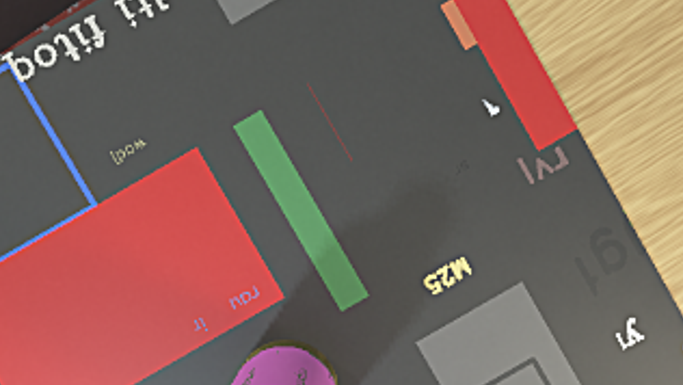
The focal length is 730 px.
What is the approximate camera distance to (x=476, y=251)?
394 mm

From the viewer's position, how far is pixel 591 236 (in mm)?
393

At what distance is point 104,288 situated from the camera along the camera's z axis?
398 mm

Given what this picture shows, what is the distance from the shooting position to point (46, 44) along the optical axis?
39.2 cm

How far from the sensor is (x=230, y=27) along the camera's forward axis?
39.0 centimetres

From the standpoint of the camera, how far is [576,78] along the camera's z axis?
1.282 feet

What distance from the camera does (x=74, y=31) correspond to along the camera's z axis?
15.42 inches

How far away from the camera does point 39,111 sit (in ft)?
1.29
